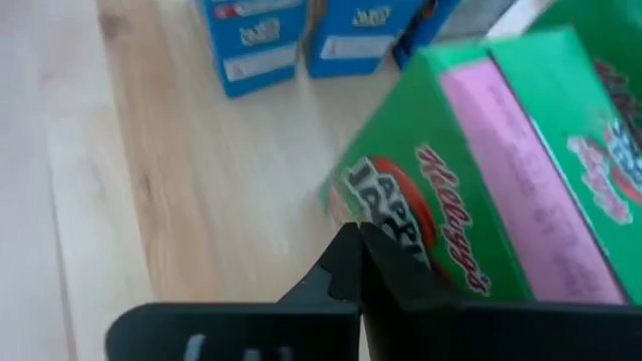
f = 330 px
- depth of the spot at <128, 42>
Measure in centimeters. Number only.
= 23.1
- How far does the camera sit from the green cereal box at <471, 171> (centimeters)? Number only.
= 6.0
